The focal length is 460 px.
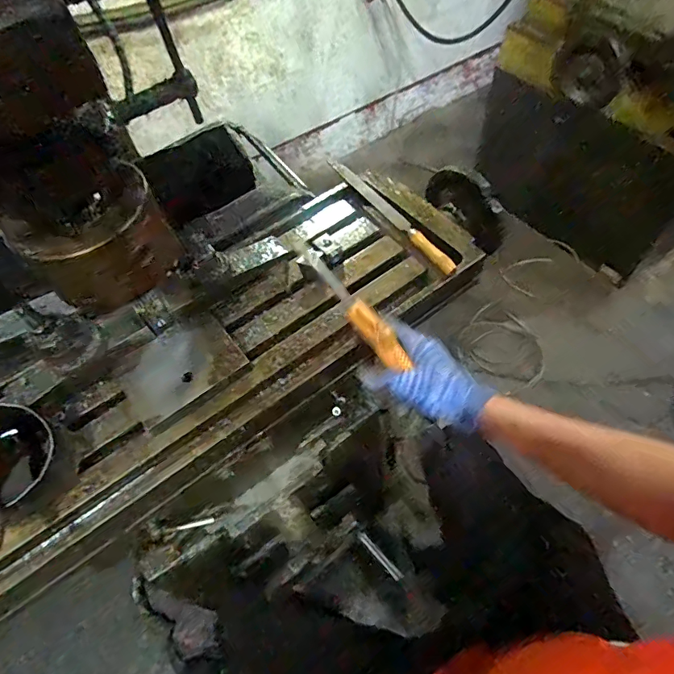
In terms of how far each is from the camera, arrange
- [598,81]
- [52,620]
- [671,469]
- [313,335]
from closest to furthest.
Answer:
[671,469], [313,335], [598,81], [52,620]

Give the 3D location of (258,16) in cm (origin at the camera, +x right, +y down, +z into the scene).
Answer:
(-25.6, -104.3, 149.0)

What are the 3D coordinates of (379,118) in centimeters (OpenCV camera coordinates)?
(19.0, -97.7, 205.1)

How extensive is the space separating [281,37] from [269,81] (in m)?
0.15

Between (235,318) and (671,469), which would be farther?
(235,318)

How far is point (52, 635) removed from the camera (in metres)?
1.14

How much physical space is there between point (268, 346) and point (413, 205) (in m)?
0.30

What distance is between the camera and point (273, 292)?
585mm

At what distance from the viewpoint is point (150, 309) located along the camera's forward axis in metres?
0.53

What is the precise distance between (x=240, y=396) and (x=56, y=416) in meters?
0.20

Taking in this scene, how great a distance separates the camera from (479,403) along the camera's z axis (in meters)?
0.44

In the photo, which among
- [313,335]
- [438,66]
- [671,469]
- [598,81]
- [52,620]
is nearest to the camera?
[671,469]

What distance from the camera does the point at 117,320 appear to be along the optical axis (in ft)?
1.73

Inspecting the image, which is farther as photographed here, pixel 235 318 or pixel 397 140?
pixel 397 140

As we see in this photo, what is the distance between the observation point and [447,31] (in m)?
2.02

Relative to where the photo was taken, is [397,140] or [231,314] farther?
[397,140]

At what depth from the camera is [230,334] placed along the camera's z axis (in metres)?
0.54

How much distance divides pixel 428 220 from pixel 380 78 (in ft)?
5.07

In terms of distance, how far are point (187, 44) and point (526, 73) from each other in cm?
110.6

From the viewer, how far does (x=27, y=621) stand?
112.4 cm

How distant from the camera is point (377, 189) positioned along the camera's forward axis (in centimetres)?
68.0

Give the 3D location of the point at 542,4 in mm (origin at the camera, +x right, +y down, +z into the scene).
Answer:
(631, -1023, 1408)

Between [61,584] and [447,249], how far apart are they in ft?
4.19
